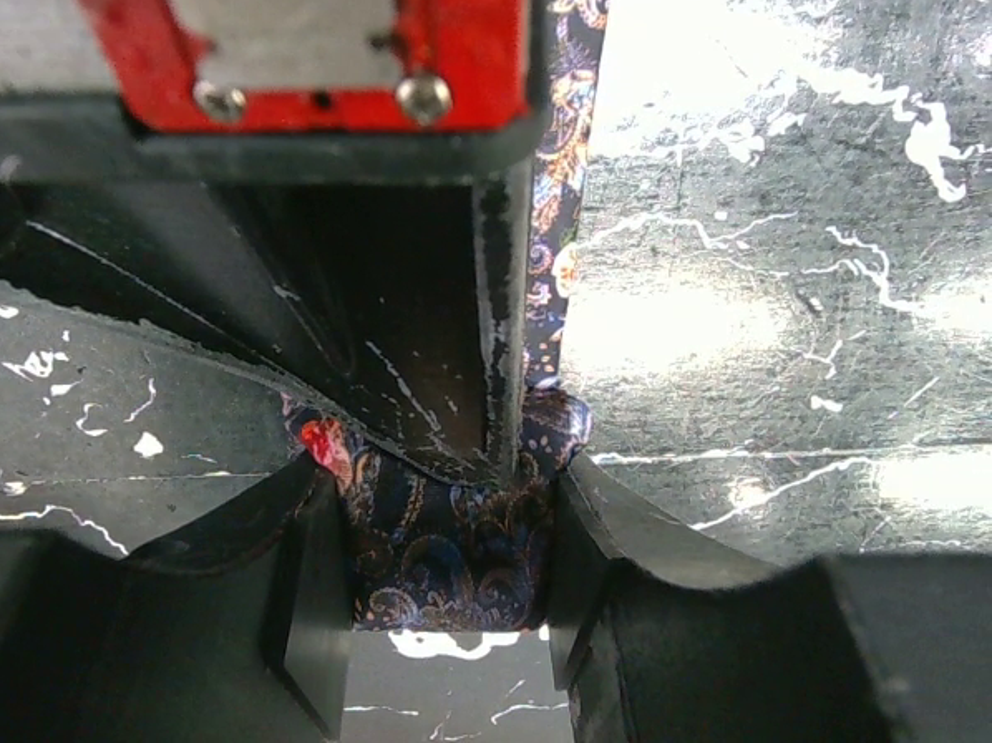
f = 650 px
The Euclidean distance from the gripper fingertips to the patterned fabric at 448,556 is four centimetres.
